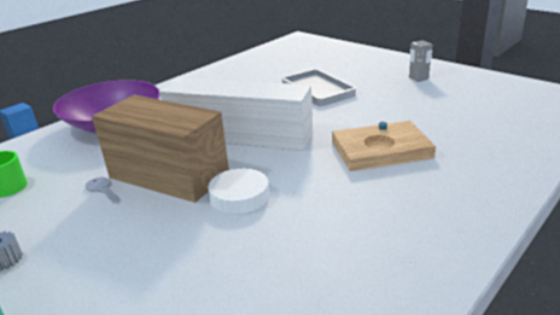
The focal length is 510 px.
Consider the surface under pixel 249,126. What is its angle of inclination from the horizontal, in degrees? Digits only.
90
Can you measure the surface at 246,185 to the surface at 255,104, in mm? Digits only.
114
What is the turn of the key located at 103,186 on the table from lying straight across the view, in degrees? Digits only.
41
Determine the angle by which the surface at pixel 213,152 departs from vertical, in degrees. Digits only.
0
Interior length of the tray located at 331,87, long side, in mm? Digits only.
96
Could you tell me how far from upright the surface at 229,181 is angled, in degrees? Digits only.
90
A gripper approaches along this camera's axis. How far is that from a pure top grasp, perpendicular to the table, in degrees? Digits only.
61
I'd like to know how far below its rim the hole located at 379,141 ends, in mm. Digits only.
8
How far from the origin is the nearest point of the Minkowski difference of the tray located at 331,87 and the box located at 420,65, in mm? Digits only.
102
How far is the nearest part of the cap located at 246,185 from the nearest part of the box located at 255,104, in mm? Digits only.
74
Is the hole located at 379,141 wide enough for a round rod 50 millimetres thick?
No.
